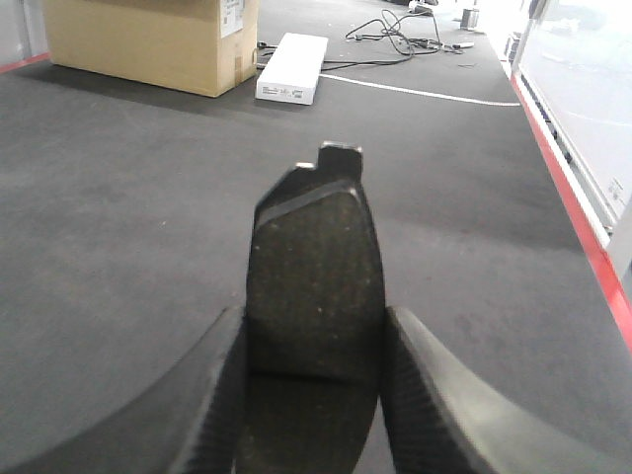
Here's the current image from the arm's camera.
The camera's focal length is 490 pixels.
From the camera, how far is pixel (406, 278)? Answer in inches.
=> 24.7
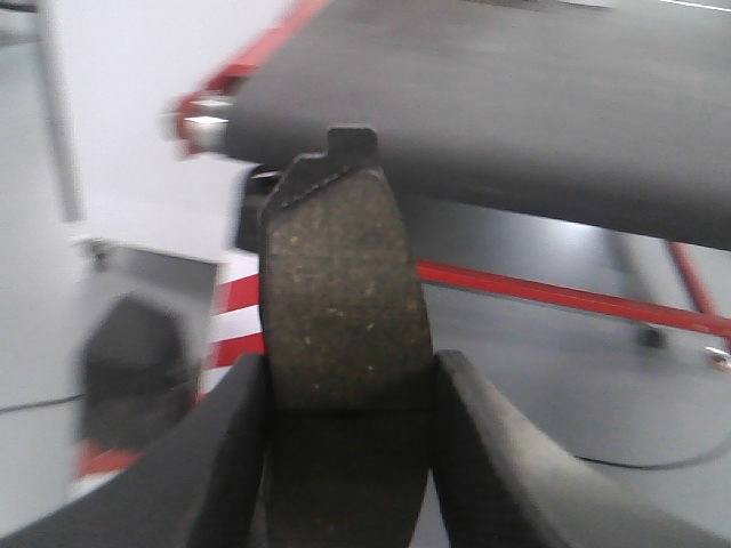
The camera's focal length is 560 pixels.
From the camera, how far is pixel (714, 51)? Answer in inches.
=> 49.8
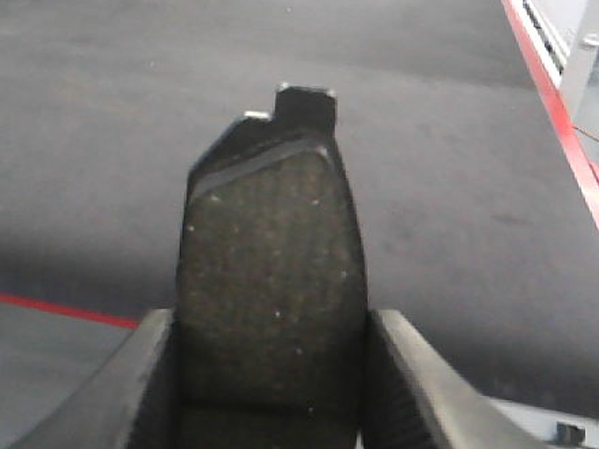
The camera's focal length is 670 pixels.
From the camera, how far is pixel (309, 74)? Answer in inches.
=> 40.8
